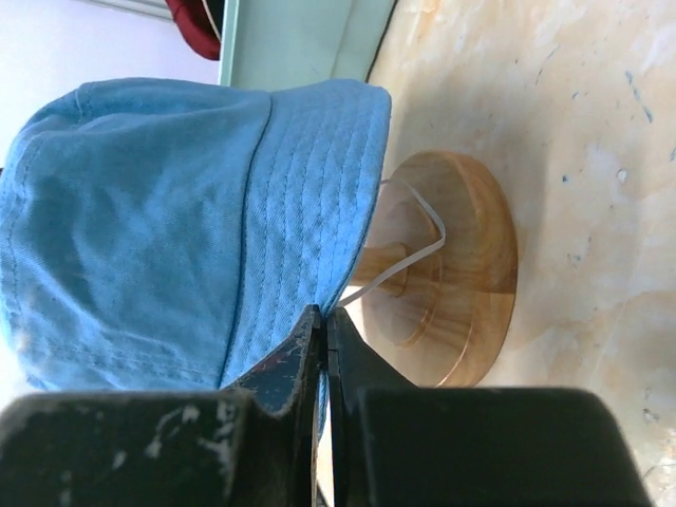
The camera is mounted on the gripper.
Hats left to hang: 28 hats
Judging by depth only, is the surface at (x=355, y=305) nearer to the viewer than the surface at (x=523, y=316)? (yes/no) no
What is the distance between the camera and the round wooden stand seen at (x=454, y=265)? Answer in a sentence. I'd estimate 21.0 centimeters.
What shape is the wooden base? Round, like a disc
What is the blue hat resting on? A wooden stand
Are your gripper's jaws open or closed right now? Closed
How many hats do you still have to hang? I still have 28 hats to hang.
